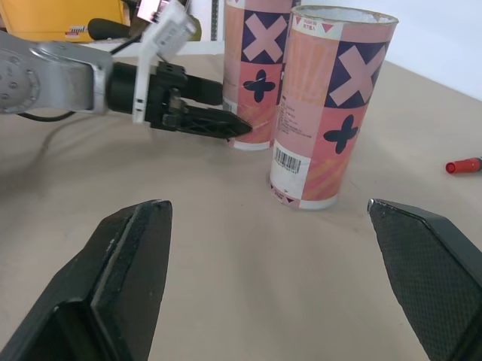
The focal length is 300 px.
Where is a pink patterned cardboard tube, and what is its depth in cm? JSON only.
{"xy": [339, 44], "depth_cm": 17.5}
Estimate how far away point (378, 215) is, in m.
0.096
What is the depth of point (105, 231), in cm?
6.9
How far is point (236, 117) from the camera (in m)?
0.292
